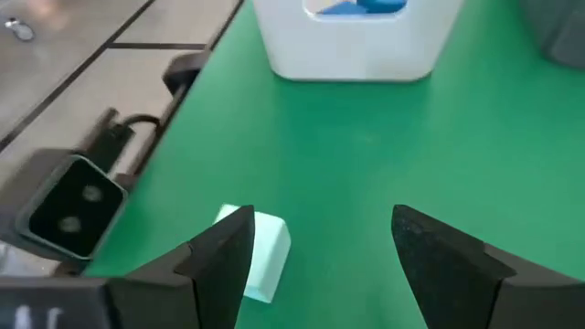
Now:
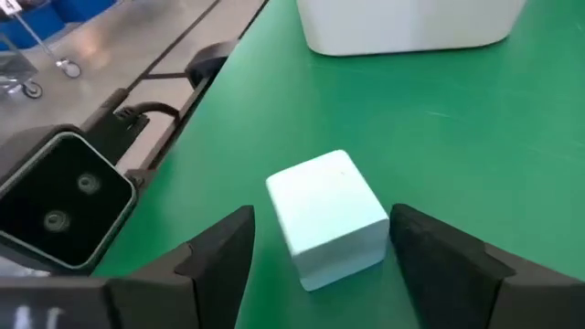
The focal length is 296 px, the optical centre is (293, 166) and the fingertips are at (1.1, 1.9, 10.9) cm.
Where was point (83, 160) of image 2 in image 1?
[86, 176]
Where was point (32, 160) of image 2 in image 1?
[49, 181]
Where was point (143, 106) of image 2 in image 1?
[128, 120]
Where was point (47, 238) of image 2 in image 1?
[62, 237]
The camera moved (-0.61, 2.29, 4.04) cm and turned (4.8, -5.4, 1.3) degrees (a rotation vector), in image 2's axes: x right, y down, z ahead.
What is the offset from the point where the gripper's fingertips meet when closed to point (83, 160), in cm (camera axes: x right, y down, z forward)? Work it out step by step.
In image 1: (86, 176)
Lens distortion: small
With the camera's turn undone = (86, 176) rotated by (-4.8, 5.4, -1.3) degrees = (124, 204)
Shift in y = 204 - 160 = 44 px
Pixels from centre = 204 - 166 = 38 px
Depth = (focal length * move down - pixels from centre * move ahead) / shift = (296 * 2.29 - 38 * 4.04) / 44 = (677.84 - 153.52) / 44 = 524.32 / 44 = 11.9 cm
Right of the camera ~ -8.6 cm
Down from the camera ~ -0.3 cm
From the fingertips = (right, down, depth) - fingertips = (-8.6, -0.3, 11.9) - (1.1, 1.9, 10.9) = (-9.7, -2.2, 1.0) cm
If I closed now, would that point be between the fingertips? no
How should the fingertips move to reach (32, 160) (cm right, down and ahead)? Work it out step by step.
In image 1: (49, 181)
Lens distortion: small
With the camera's turn undone = (49, 181) rotated by (-4.8, 5.4, -1.3) degrees = (92, 209)
Shift in x = 92 - 32 = 60 px
Pixels from centre = 92 - 293 = -201 px
Depth = (focal length * move right - pixels from centre * move ahead) / shift = (296 * (-0.61) - (-201) * 4.04) / 60 = (-180.56 - (-812.04)) / 60 = 631.48 / 60 = 10.5 cm
Right of the camera = (x - centre x) * depth / focal length = (32 - 293) * 10.5 / 296 = -9.3 cm
Down from the camera = (y - centre y) * depth / focal length = (160 - 166) * 10.5 / 296 = -0.2 cm
From the fingertips = (right, down, depth) - fingertips = (-9.3, -0.2, 10.5) - (1.1, 1.9, 10.9) = (-10.4, -2.1, -0.4) cm
If I closed now, would that point be between the fingertips? no
